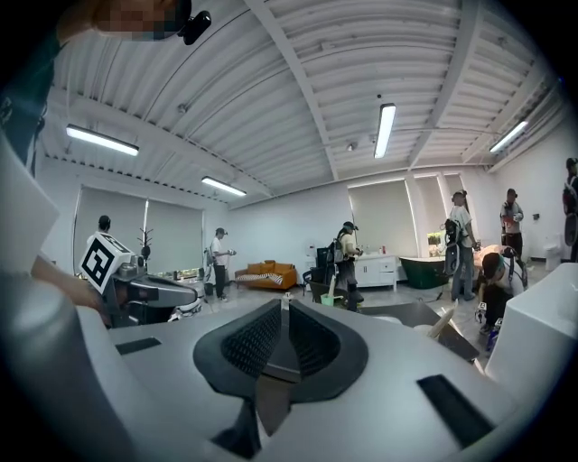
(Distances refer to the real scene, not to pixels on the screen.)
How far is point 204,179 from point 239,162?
0.76 m

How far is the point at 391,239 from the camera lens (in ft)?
9.25

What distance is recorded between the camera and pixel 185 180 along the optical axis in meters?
2.74

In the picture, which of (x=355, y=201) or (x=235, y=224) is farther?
(x=235, y=224)

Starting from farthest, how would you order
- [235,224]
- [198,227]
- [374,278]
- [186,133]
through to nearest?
[235,224] → [198,227] → [374,278] → [186,133]

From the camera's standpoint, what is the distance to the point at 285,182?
355.9cm

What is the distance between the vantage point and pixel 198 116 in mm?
1281

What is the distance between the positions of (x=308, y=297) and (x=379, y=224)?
2.42 metres

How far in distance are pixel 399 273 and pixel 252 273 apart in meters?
3.81

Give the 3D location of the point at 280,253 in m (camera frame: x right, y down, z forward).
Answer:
(-0.186, 0.600, 3.786)

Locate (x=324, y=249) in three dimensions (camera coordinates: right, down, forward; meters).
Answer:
(0.844, 0.400, 2.994)

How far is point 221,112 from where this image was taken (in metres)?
1.31

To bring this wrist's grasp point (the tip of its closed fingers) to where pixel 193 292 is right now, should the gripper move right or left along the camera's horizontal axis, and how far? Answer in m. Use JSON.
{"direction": "left", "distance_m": 0.144}

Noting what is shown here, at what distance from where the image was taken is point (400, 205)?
109.66 inches

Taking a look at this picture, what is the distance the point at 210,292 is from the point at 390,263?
4.22 meters

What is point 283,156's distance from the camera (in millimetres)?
2456

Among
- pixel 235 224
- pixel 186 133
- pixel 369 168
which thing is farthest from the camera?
pixel 235 224

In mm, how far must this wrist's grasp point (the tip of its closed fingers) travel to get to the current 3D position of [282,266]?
3616

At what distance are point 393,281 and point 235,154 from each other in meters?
3.93

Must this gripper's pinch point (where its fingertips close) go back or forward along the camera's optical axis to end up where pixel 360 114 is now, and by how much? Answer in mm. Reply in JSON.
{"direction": "forward", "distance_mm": 1339}

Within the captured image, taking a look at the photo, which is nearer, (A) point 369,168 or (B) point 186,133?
(B) point 186,133

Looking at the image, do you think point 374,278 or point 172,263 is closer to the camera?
point 374,278

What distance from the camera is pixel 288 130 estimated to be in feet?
5.91

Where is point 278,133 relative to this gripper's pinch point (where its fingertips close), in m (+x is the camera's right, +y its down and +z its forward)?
(-0.124, -1.583, 1.739)

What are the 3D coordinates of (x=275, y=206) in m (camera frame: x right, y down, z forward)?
(-0.330, -0.755, 3.978)

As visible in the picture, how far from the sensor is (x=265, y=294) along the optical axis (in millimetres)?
3101

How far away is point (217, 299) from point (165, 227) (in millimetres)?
2263
